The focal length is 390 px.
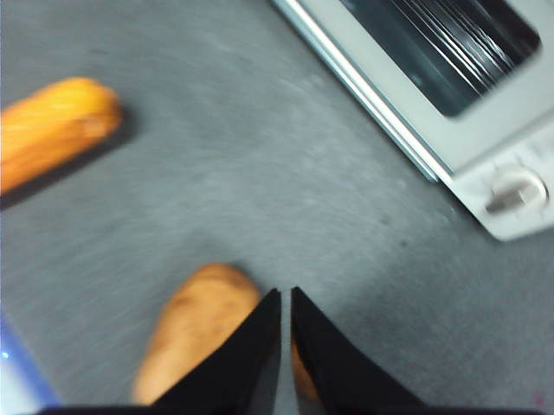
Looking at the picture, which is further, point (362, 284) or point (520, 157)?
point (362, 284)

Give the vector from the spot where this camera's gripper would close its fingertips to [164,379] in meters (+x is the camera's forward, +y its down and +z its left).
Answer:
(0.087, 0.063, 0.065)

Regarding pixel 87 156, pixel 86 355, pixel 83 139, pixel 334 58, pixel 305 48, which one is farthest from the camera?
pixel 305 48

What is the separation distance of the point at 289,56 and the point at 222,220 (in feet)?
0.570

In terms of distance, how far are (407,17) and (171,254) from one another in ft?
0.769

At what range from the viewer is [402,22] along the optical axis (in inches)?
10.82

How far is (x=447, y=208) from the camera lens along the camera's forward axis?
0.349 meters

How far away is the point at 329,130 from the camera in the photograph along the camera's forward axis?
349 mm

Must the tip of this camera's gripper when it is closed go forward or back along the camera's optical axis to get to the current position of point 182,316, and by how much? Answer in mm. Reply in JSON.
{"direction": "forward", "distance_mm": 101}

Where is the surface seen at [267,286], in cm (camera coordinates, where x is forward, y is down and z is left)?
(29.0, 6.0, 1.3)

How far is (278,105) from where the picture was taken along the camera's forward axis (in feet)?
1.134

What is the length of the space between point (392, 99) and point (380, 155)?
0.052 m

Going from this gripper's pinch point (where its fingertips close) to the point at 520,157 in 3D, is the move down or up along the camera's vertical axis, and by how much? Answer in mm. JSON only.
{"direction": "up", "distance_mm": 61}

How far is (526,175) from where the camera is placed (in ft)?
0.848

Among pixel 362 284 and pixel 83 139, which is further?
pixel 362 284

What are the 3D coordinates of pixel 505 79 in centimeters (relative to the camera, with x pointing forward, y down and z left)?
(23.9, -7.8, -13.5)

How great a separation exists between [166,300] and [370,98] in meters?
0.230

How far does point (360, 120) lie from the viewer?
36.0cm

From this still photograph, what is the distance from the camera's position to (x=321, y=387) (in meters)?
0.072

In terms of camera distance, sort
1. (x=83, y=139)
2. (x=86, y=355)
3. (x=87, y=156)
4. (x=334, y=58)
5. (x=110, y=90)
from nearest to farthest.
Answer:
(x=86, y=355)
(x=83, y=139)
(x=87, y=156)
(x=110, y=90)
(x=334, y=58)

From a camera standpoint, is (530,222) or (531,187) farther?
(530,222)

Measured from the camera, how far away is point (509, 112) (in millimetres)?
248

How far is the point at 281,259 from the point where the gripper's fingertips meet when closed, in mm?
177

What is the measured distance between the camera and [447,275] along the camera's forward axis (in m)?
0.327

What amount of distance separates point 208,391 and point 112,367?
0.217 m

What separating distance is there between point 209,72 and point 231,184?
0.352 feet

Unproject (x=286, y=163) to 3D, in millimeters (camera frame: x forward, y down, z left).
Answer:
(329, -36, -3)
